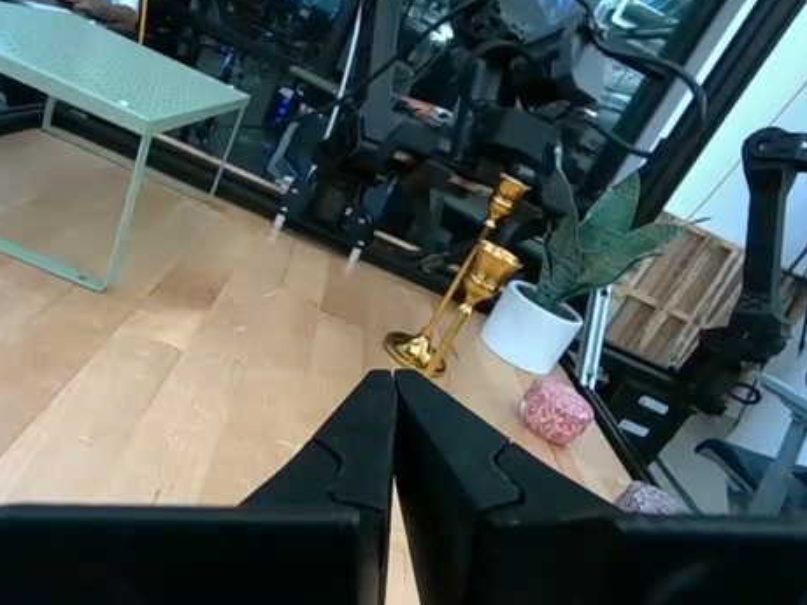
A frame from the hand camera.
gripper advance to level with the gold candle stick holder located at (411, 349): 15.9 inches
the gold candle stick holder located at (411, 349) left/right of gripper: right
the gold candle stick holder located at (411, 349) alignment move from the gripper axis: 2.4 inches right, 7.2 inches down
